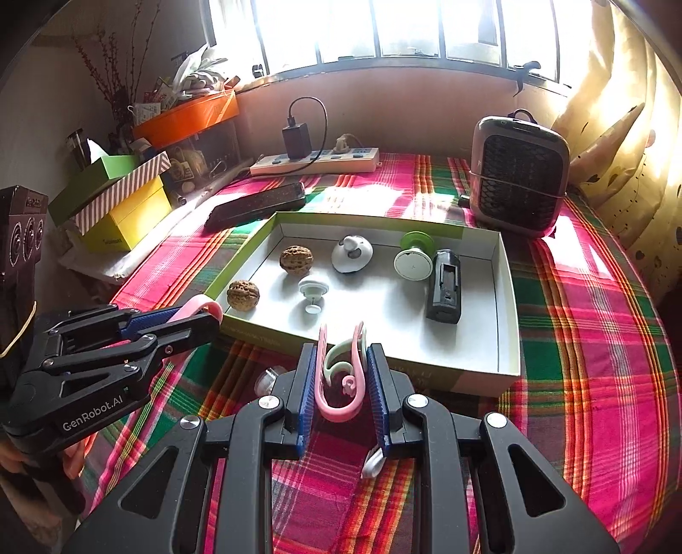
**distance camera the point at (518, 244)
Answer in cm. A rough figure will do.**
25 centimetres

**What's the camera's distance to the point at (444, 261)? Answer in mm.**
209 millimetres

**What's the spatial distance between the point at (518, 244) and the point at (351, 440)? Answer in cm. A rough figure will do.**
26 centimetres

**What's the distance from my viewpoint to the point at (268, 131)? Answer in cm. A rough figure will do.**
58 centimetres

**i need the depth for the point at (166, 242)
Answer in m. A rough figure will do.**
0.36 metres

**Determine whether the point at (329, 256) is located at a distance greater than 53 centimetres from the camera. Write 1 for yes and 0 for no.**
0

